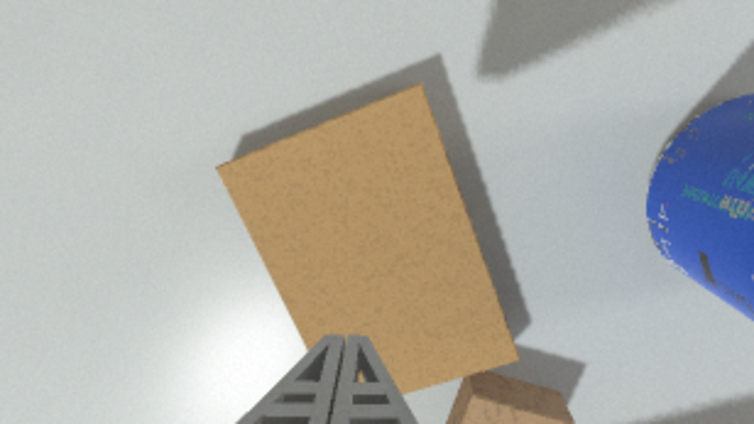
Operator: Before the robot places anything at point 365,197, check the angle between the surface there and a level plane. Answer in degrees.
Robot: 0
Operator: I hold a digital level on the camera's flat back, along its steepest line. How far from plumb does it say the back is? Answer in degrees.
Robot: 74
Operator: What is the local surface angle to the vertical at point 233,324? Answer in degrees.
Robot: 90
